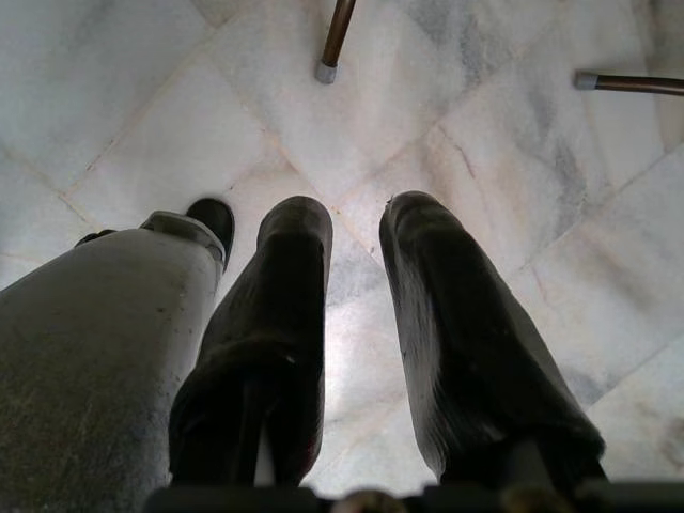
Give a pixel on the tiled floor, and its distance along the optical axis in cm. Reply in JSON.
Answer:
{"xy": [128, 96], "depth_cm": 57.4}

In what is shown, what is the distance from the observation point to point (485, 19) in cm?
65.8

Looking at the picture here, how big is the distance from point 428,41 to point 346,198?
26.3 cm

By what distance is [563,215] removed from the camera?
0.726 metres

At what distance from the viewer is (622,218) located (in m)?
0.755

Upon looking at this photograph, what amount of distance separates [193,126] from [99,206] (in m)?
0.167

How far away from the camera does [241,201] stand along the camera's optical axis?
0.614 meters

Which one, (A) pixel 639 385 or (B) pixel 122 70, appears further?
(A) pixel 639 385

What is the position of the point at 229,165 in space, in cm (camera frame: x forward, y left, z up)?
(60.6, 15.7, 11.9)

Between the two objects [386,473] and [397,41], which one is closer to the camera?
[397,41]

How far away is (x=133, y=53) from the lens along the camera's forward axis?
22.43 inches

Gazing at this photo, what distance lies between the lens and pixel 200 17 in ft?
1.896

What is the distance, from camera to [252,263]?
0.273 feet

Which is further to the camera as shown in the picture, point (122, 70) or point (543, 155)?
point (543, 155)

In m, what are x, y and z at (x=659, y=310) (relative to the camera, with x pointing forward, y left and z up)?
(0.807, -0.594, -0.112)

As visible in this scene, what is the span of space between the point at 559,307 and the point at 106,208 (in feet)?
2.415

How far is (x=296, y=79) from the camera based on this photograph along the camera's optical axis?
61.2cm

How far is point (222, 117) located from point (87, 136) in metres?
0.177
